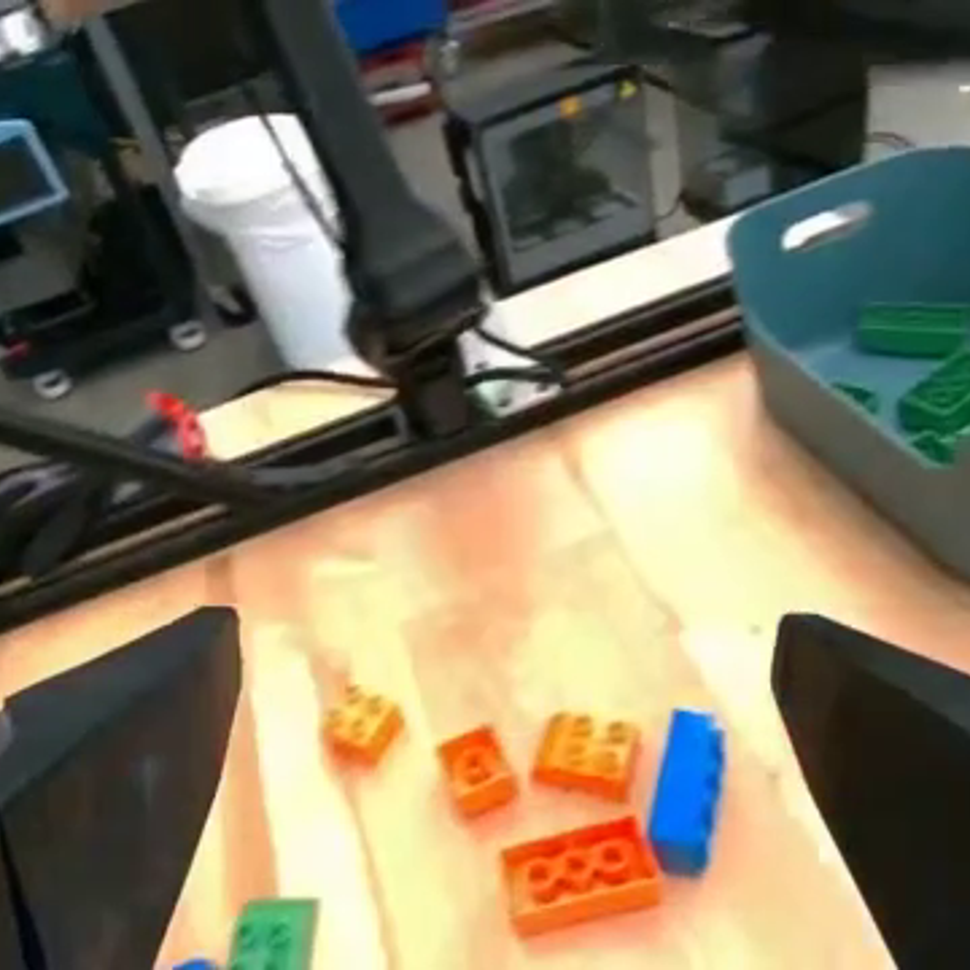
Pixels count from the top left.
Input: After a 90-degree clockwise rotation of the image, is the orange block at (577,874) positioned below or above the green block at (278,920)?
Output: below
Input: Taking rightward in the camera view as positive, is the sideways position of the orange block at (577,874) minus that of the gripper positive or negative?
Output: positive
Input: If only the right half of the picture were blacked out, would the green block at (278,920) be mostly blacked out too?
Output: no
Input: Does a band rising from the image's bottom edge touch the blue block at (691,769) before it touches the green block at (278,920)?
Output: no
